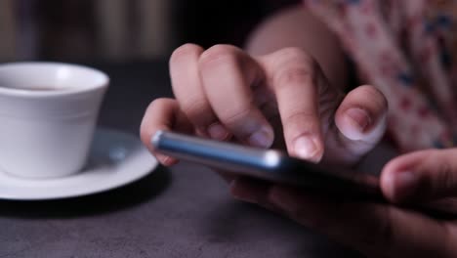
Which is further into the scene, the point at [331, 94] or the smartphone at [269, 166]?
the point at [331, 94]

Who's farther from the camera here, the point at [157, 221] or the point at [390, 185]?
the point at [157, 221]

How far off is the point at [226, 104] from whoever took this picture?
about 42.8 centimetres

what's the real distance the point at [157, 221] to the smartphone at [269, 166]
about 14.4 centimetres

